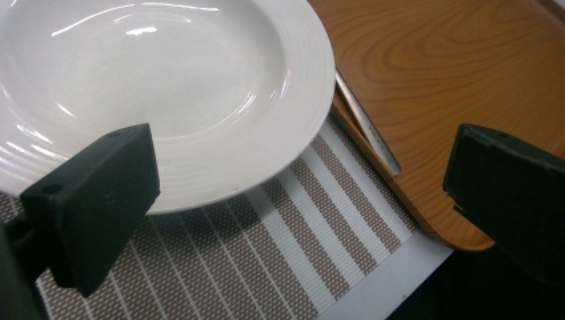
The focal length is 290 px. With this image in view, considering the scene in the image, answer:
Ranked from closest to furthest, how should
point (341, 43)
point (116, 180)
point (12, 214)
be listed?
point (116, 180) → point (12, 214) → point (341, 43)

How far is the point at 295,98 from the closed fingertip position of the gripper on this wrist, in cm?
7.4

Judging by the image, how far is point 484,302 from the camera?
0.174 meters

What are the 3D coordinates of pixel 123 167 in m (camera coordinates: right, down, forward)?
(-0.039, 0.002, 0.070)

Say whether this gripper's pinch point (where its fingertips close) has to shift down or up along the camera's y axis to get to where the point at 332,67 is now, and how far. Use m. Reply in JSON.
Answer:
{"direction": "up", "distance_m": 0.055}

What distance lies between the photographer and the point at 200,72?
192 millimetres

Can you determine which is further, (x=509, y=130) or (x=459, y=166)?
(x=509, y=130)

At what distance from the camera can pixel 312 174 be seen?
0.187m

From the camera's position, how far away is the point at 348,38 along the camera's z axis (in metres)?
0.251

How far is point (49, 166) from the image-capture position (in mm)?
129

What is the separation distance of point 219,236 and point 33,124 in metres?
0.105

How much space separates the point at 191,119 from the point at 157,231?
67 millimetres

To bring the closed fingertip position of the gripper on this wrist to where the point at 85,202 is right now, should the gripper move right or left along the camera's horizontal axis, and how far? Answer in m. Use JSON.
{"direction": "left", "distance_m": 0.045}

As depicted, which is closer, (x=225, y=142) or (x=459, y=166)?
(x=459, y=166)

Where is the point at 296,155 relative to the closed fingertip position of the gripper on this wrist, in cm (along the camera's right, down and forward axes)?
(0.2, 0.2, 4.2)

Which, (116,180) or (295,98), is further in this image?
(295,98)

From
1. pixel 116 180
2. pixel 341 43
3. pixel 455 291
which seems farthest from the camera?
pixel 341 43

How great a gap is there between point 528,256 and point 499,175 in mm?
19

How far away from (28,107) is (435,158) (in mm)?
252

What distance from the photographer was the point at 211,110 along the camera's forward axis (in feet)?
0.595

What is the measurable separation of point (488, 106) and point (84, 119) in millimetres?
308

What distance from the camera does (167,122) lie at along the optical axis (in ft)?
0.560

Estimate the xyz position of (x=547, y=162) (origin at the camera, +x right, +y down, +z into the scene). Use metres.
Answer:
(0.057, 0.000, 0.062)

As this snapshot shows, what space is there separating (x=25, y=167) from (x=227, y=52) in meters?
0.134

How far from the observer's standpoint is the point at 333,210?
0.179m

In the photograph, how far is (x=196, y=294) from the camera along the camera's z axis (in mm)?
141

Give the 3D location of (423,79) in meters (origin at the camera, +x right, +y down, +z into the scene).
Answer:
(0.121, -0.070, 0.249)
